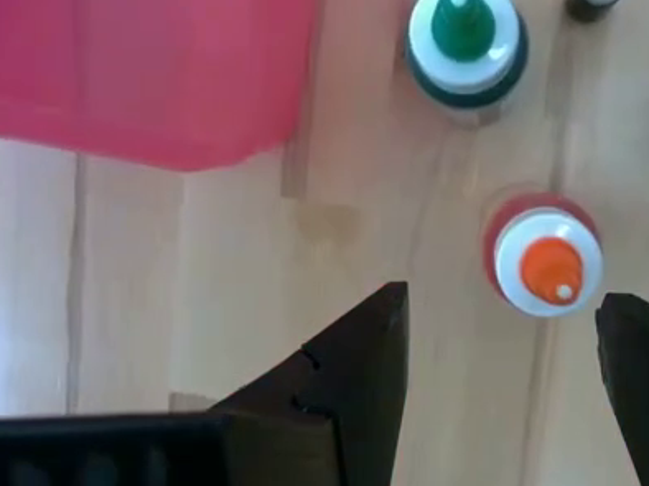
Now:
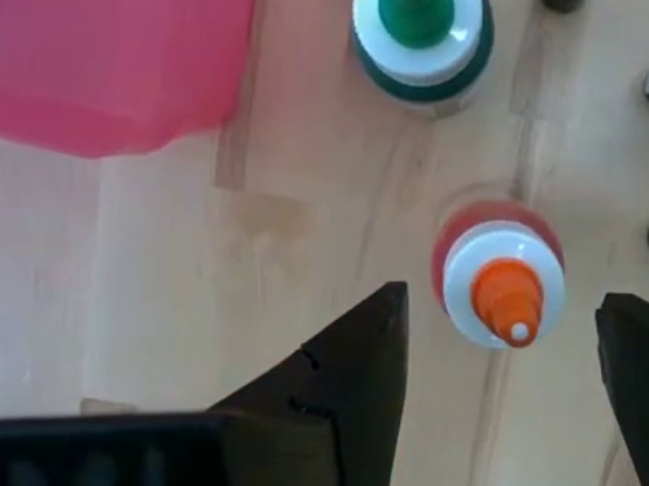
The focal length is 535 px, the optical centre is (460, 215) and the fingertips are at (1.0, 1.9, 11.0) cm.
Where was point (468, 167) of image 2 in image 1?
[508, 168]
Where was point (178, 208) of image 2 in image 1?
[250, 216]
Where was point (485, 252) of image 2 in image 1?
[529, 234]
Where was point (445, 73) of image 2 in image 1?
[488, 82]
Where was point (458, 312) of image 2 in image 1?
[510, 286]
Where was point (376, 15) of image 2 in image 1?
[429, 36]
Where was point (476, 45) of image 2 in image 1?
[514, 57]
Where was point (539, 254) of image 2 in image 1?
[576, 233]
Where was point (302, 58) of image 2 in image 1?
[356, 76]
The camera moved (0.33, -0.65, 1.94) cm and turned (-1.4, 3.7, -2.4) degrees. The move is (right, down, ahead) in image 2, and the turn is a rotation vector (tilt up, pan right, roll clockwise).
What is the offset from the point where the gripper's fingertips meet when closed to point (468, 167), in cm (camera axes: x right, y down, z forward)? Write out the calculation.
Match in image 1: (508, 168)
Lens distortion: small
Without the rotation = (508, 168) rotated by (1.4, -3.7, 2.4) degrees = (476, 156)
Parallax in y = 156 − 167 = -11 px
Pixels from centre = 156 − 215 = -59 px
Depth = (focal length × move down − pixels from centre × move ahead) / parallax = (535 × (-0.65) − (-59) × 1.94) / (-11) = (-347.75 − (-114.46)) / (-11) = -233.29 / (-11) = 21.2 cm
Right of the camera = (x − centre x) × depth / focal length = (468 − 460) × 21.2 / 535 = 0.3 cm
Down from the camera = (y − centre y) × depth / focal length = (167 − 215) × 21.2 / 535 = -1.9 cm
Offset = (right, down, depth) − fingertips = (0.3, -1.9, 21.2) − (1.0, 1.9, 11.0) = (-0.7, -3.8, 10.2) cm
Would closing now pinch that exact spot? no
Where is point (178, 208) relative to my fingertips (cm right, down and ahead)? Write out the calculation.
Match in image 1: (250, 216)
Lens distortion: small
Without the rotation = (250, 216) rotated by (1.4, -3.7, 2.4) degrees = (209, 193)
Parallax in x = 209 − 178 = 31 px
Pixels from centre = 209 − 460 = -251 px
Depth = (focal length × move right − pixels from centre × move ahead) / parallax = (535 × 0.33 − (-251) × 1.94) / 31 = (176.55 − (-486.94)) / 31 = 663.49 / 31 = 21.4 cm
Right of the camera = (x − centre x) × depth / focal length = (178 − 460) × 21.4 / 535 = -11.3 cm
Down from the camera = (y − centre y) × depth / focal length = (208 − 215) × 21.4 / 535 = -0.3 cm
Offset = (right, down, depth) − fingertips = (-11.3, -0.3, 21.4) − (1.0, 1.9, 11.0) = (-12.3, -2.2, 10.4) cm
Would closing now pinch that exact spot? no
